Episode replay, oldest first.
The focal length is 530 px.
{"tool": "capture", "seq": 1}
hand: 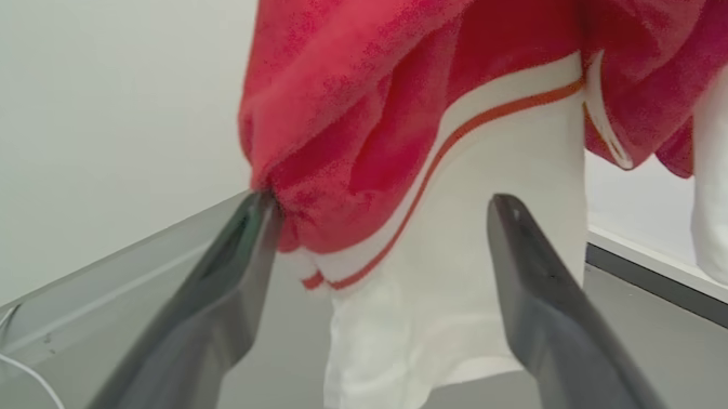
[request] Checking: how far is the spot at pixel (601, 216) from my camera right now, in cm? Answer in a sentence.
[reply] The estimated depth of the spot at pixel (601, 216) from the camera is 77.9 centimetres.
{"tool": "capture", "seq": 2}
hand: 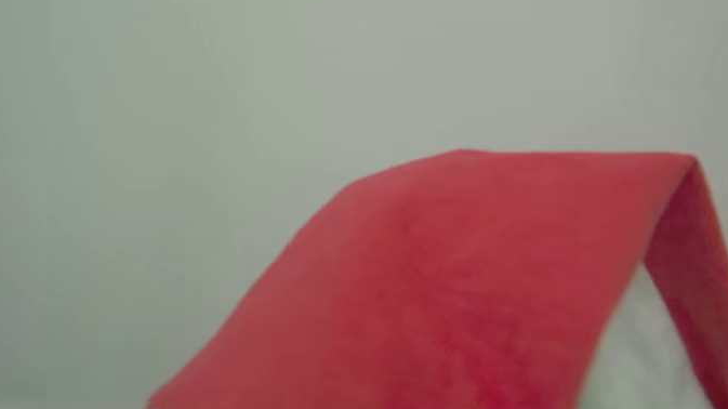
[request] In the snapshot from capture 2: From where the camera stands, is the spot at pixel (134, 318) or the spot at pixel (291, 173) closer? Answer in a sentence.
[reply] Looking at the spot at pixel (134, 318) and the spot at pixel (291, 173), the camera sits closer to the spot at pixel (291, 173).
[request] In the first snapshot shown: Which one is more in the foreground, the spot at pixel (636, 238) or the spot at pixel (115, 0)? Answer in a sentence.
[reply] Weighing the spot at pixel (636, 238) against the spot at pixel (115, 0) for camera distance, the nearer is the spot at pixel (115, 0).
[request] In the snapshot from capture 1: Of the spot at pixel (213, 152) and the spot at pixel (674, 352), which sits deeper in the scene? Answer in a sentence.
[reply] Of the two, the spot at pixel (213, 152) and the spot at pixel (674, 352), the farther is the spot at pixel (213, 152).
